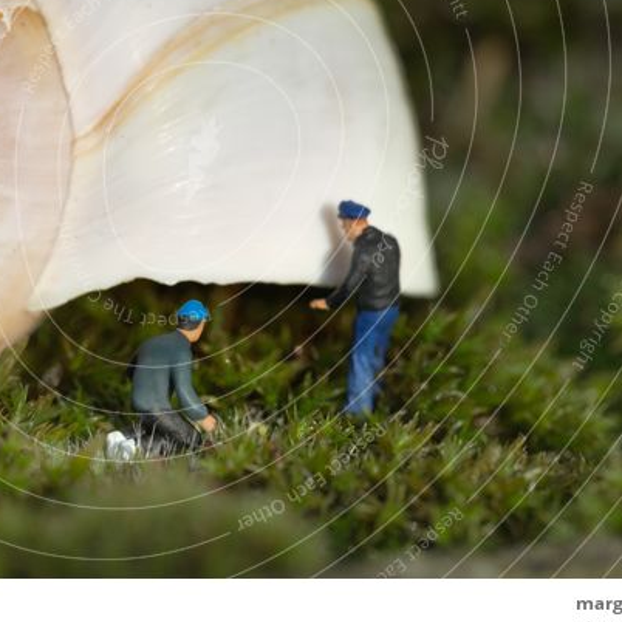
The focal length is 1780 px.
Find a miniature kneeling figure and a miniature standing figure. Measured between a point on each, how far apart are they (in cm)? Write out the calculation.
Miniature kneeling figure: pixel (166, 382), depth ≈ 16.2 cm
Miniature standing figure: pixel (369, 304), depth ≈ 16.7 cm
Difference in the image plane ≈ 2.0 cm
Depth difference = 16.7 - 16.2 = 0.5 cm
Straight-line distance = √(difference in the image plane² + depth difference²) = √(2.0² + 0.5²) = 2.1 cm
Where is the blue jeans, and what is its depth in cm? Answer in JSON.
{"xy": [367, 358], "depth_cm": 16.8}
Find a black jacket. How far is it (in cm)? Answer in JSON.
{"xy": [370, 273], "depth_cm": 16.6}
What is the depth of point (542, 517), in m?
0.161
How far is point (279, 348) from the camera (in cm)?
17.0
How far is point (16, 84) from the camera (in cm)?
15.8
